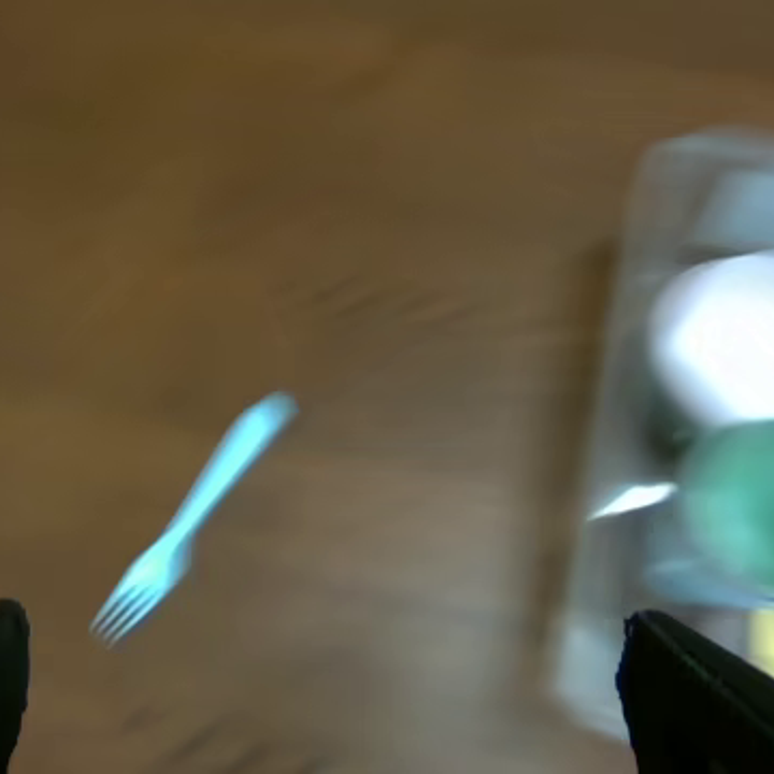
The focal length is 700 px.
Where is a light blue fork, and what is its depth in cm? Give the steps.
Position in the image: (153, 572)
Endpoints: (105, 641), (284, 394)
Size in pixels = sqrt((284 - 105)**2 + (641 - 394)**2) = 305 px
Physical size ~ 17.9 cm
Depth = focal length * physical size / size in pixels = 700 * 17.9 / 305 = 41.1 cm
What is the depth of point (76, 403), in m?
0.455
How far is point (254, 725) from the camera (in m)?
0.371
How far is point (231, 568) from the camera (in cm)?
40.6
